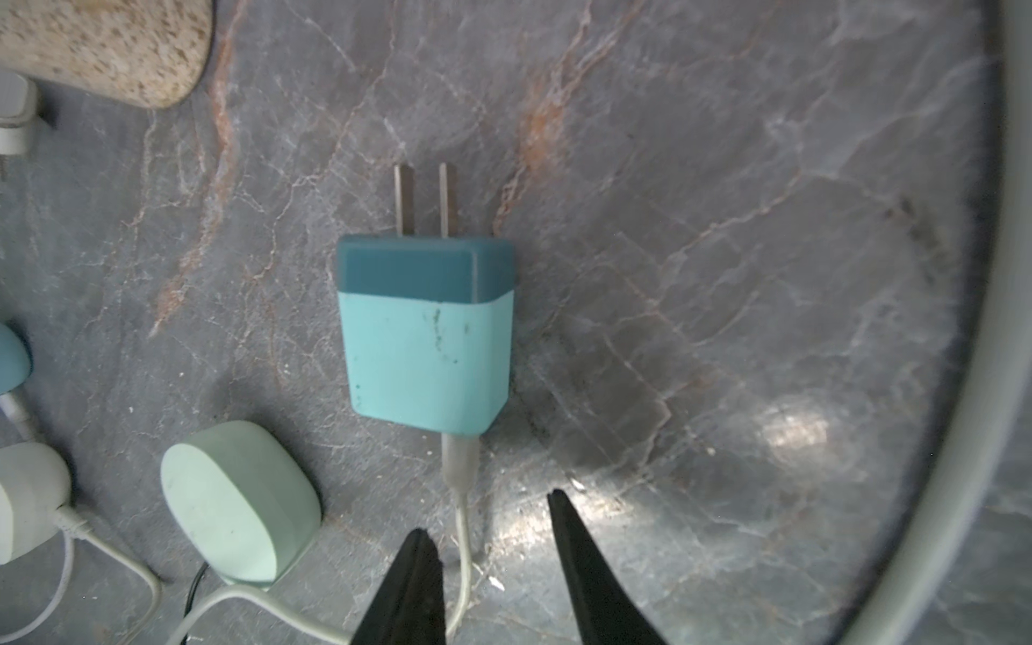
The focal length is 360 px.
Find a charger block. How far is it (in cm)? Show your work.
Pixel: (424, 292)
Opposite edges: (423, 428), (426, 237)
Size in pixels = sqrt((426 - 423)^2 + (428 - 237)^2) = 191 px
Real size: about 4.7 cm
Depth = focal length * real size / size in pixels = 360 * 4.7 / 191 = 8.9 cm
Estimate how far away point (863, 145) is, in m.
0.084
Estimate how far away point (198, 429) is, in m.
0.175
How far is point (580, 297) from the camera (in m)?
0.109
